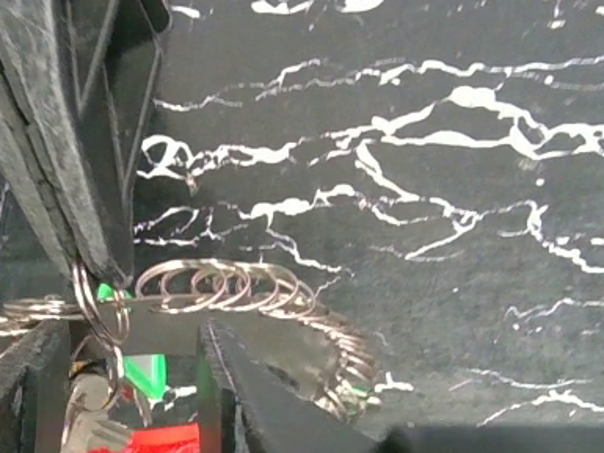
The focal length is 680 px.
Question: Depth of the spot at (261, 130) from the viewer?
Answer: 37.7 centimeters

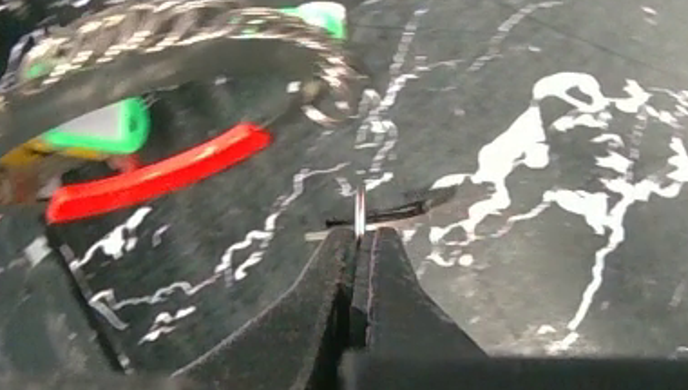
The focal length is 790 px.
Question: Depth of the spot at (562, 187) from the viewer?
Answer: 25.8 centimeters

